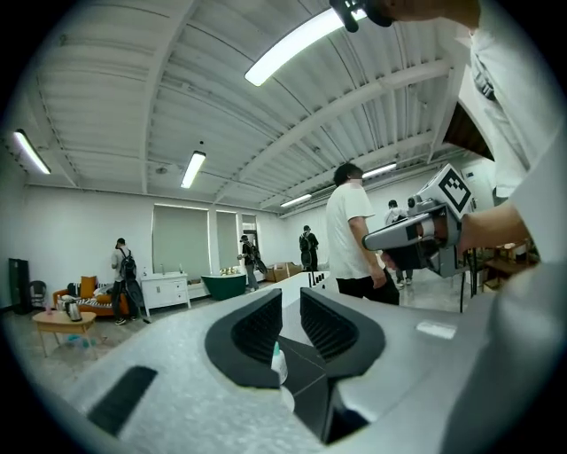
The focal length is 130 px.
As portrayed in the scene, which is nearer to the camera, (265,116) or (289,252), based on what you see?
(265,116)

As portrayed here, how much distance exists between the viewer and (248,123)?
5.445 ft

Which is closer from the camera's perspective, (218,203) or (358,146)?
(358,146)

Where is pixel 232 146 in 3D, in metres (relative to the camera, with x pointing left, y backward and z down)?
(0.953, -2.058, -1.368)

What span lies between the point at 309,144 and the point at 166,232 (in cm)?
404.4

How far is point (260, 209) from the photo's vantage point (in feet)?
16.975

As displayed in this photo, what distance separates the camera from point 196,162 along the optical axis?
1.763 meters

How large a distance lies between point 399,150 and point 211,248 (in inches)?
219.52

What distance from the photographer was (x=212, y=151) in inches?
80.28

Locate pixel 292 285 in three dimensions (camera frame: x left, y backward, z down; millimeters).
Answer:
(-88, -1930, 918)

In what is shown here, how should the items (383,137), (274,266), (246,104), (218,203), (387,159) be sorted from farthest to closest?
(274,266) → (218,203) → (387,159) → (383,137) → (246,104)

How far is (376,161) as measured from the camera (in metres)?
3.058

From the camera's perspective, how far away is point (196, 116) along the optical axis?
130.1 cm

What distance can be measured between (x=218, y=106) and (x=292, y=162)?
1.879m

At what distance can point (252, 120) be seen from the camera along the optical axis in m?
1.615

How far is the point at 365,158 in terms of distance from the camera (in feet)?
8.837

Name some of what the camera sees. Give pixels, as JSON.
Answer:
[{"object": "bottle", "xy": [276, 359]}]

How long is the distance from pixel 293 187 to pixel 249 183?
1426 millimetres
